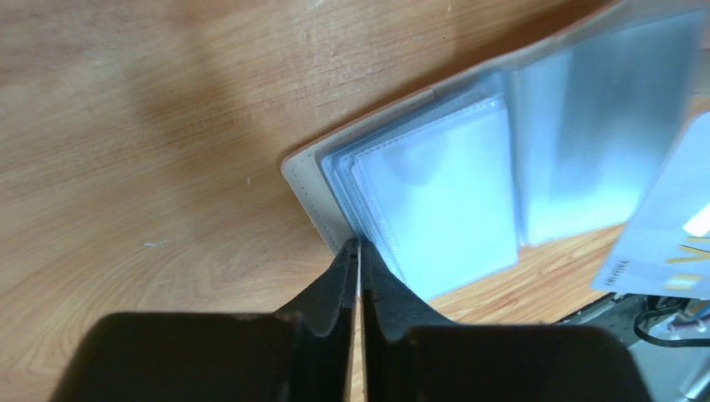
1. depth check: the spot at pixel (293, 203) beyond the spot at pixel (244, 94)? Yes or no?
Yes.
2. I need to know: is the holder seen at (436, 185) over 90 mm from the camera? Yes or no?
Yes.
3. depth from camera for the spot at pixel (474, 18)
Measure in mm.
123 mm.
